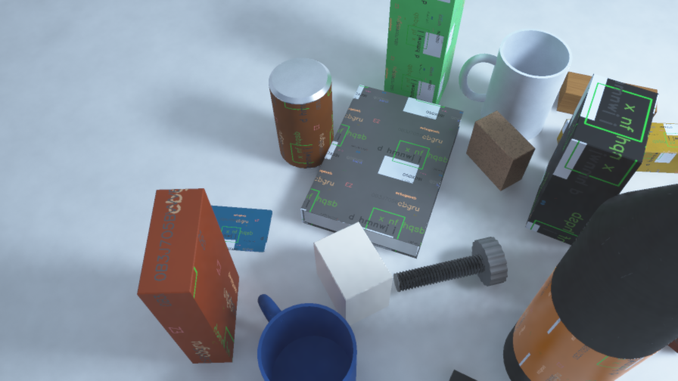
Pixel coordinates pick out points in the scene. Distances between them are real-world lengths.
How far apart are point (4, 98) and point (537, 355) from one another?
71.4cm

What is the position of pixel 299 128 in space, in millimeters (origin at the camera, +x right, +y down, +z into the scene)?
(-43, -66, 602)

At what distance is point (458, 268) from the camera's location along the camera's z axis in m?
0.562

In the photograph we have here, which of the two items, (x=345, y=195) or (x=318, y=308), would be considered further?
(x=345, y=195)

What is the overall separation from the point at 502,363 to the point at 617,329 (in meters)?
0.201

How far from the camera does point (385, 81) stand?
69.0 centimetres

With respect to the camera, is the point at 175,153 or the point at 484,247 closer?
the point at 484,247

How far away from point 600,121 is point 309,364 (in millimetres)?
349

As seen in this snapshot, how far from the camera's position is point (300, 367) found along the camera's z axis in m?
0.536

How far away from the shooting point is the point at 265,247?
611 millimetres

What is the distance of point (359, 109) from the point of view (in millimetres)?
680

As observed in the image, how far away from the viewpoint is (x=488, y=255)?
21.68 inches

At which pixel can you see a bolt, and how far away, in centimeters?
[478, 264], 56.1 centimeters

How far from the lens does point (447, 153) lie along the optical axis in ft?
2.106

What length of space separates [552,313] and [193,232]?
0.274 meters

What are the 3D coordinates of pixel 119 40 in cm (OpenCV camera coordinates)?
(-31.3, -21.4, 79.8)

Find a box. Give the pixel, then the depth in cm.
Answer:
(499, 150), 61.0 cm

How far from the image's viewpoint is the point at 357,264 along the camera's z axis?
0.521 metres

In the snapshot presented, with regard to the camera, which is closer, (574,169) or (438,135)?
(574,169)
